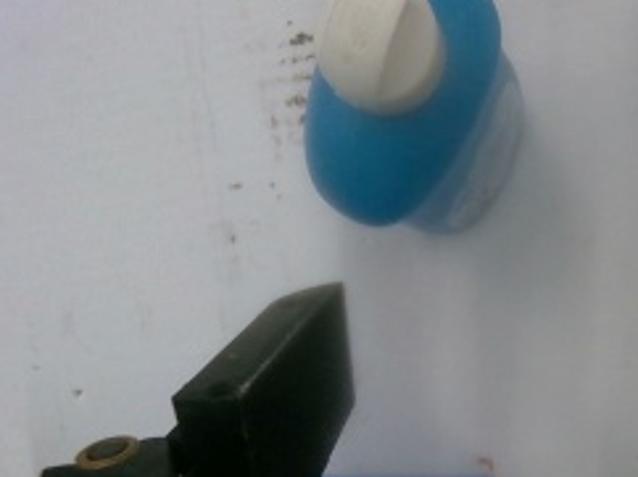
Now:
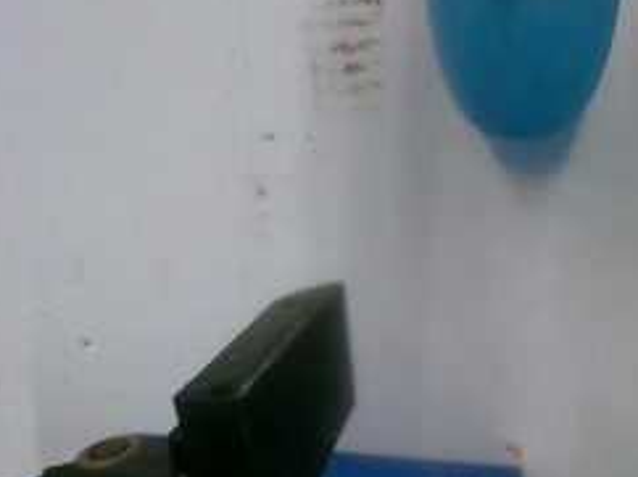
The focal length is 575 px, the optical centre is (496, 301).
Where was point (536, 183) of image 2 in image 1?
[485, 209]
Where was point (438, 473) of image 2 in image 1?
out of view
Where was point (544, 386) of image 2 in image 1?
[509, 398]
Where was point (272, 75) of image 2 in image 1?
[235, 130]
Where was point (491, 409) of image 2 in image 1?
[462, 425]
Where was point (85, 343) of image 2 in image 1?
[78, 393]
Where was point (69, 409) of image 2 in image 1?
[66, 457]
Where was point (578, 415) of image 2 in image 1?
[544, 424]
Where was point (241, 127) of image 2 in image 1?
[209, 180]
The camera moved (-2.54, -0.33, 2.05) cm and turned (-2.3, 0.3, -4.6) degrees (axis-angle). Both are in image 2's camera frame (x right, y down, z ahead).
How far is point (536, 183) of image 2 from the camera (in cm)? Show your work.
Same point in image 1: (485, 209)
Lens distortion: small
Corrected for the turn = (485, 209) rotated by (2.3, -0.3, 4.6) degrees = (490, 184)
Shift in x = 490 - 536 = -46 px
Pixels from centre = 490 - 496 = -6 px
Depth = (focal length * move right - pixels from centre * move ahead) / shift = (575 * (-2.54) - (-6) * 2.05) / (-46) = (-1460.5 - (-12.3)) / (-46) = -1448.2 / (-46) = 31.5 cm
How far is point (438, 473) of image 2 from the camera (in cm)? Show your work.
Same point in image 1: out of view, so can't triangulate
Estimated depth ≈ 32.2 cm
